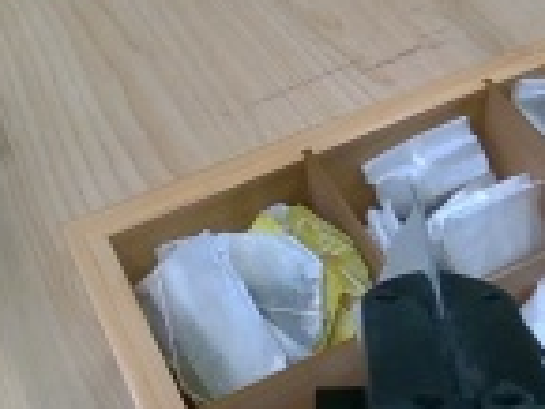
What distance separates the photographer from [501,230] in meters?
0.26

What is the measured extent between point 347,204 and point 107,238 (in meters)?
0.07

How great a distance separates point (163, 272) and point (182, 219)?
0.02 metres

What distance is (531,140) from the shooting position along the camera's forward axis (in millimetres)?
268

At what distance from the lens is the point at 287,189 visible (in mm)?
268

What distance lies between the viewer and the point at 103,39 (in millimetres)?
433

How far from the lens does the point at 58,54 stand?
0.43 metres

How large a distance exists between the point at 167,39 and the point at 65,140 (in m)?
0.08

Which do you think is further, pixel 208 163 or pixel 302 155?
pixel 208 163

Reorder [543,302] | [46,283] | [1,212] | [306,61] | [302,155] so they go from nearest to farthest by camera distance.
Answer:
[543,302]
[302,155]
[46,283]
[1,212]
[306,61]

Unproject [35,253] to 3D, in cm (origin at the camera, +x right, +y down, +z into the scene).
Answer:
(-9.6, 2.1, 34.8)

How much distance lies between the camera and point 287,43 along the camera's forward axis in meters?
0.42

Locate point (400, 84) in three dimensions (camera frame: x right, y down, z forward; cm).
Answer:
(6.2, -5.7, 39.2)

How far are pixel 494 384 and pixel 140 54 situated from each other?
14.39 inches

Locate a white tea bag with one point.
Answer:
(411, 242)

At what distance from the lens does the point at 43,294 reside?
335mm

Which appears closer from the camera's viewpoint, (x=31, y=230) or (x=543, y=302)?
(x=543, y=302)

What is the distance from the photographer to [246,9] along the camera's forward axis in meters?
0.44
